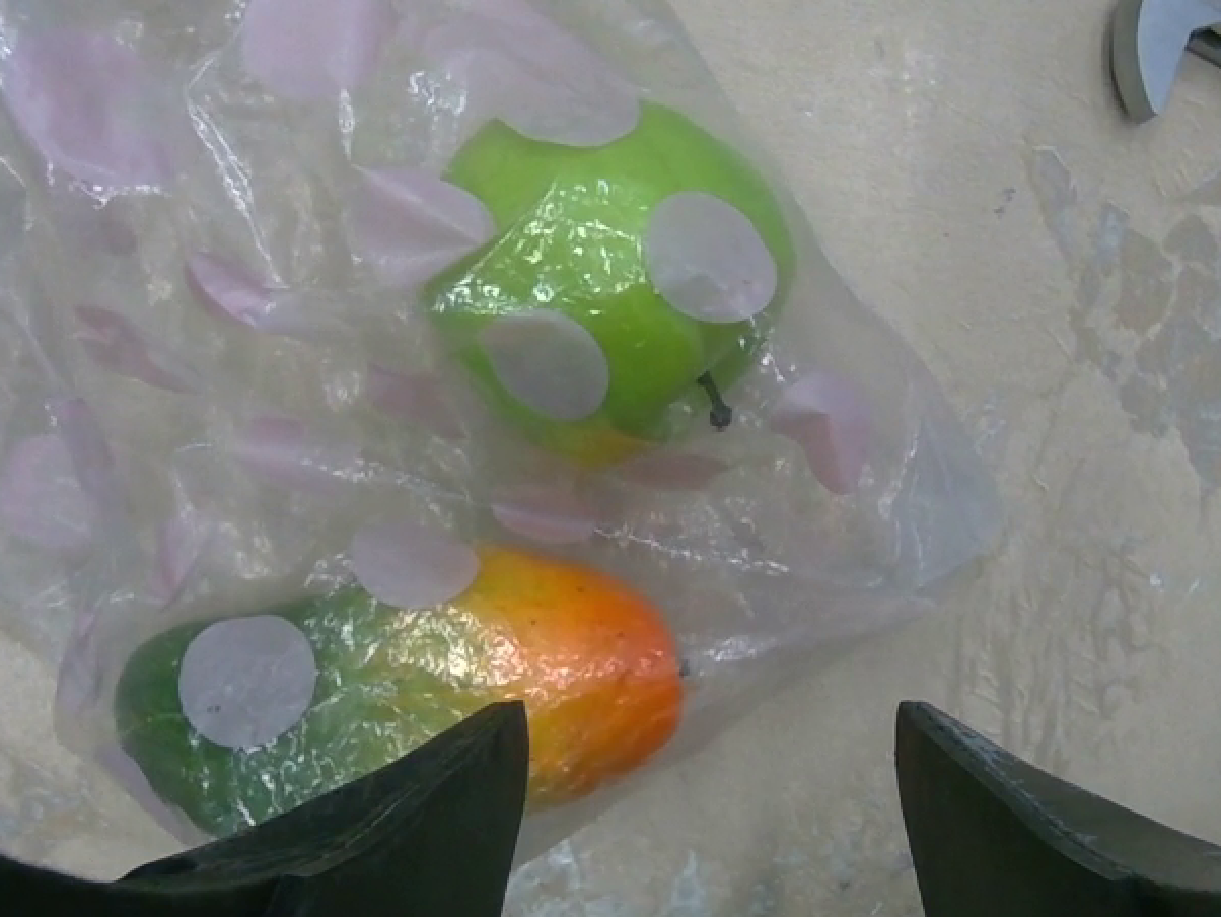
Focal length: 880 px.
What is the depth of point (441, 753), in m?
0.11
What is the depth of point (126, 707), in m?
0.18
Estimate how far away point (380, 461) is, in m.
0.21
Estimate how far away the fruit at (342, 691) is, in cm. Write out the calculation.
True span ≈ 11.5 cm
Endpoints: (117, 712), (677, 662)
Span in pixels = sqrt((677 - 117)^2 + (712 - 662)^2) = 562 px
Distance from the camera = focal length * true span / span in pixels = 880 * 11.5 / 562 = 18.0 cm
